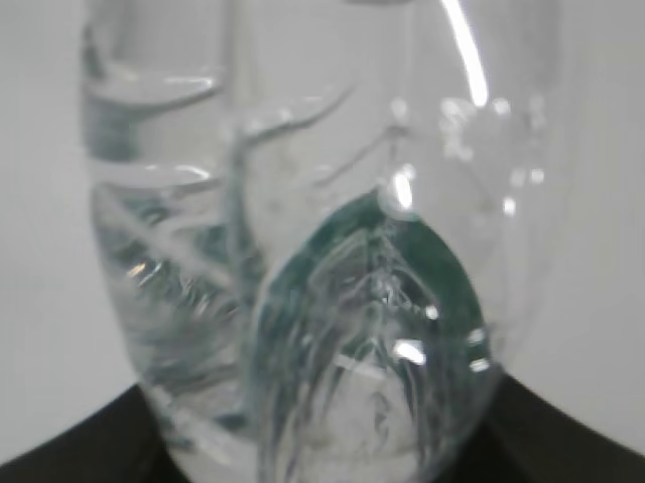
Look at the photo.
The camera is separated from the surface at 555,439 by 6.7cm.
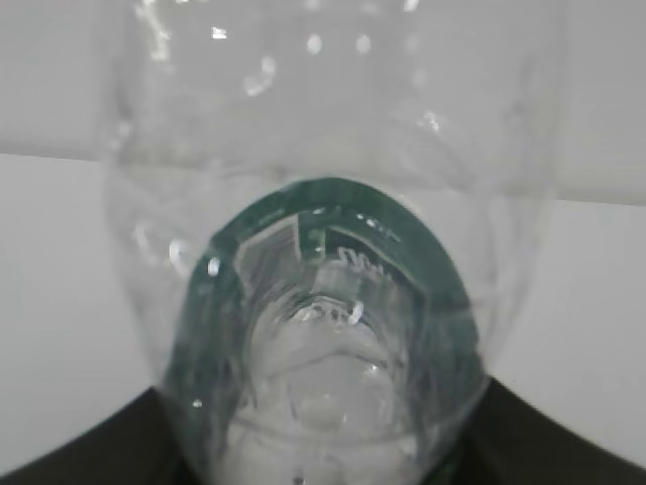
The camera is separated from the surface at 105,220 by 40.6cm.
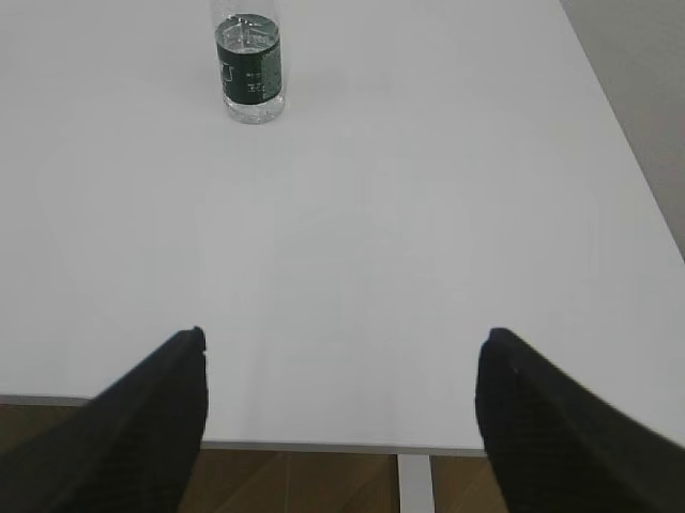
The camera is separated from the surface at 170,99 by 52.6cm.
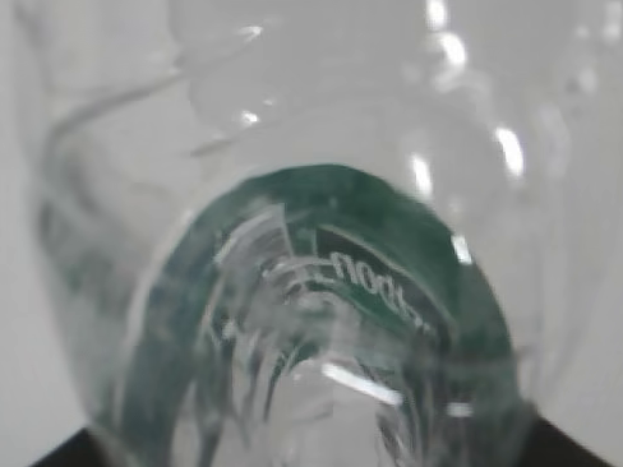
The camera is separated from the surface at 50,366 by 48.4cm.
